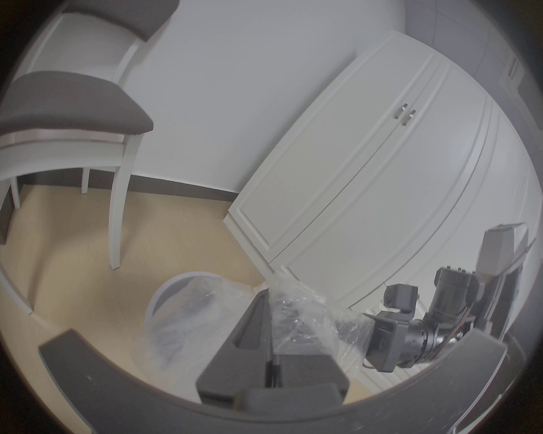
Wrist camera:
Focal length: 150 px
Q1. please estimate depth for the spot at [208, 109]
Measure in centimetres. Round it.
A1. 52

Q2. Can you tell how far the spot at [240, 115] is from the camera? Measure in centimetres. Round it.
A2. 65

Q3. please estimate depth for the spot at [377, 103]
Measure in centimetres. Round it.
A3. 47

Q4. Seen from the camera, which is farther off, the spot at [350, 274] or the spot at [260, 132]?
A4. spot at [260, 132]

Q5. Please report the distance between the lens and the spot at [145, 169]. Measure in centimetres. Round it.
A5. 52

Q6. Work out how far the spot at [292, 88] is from the camera's viewpoint. Measure in centimetres. Round it.
A6. 69

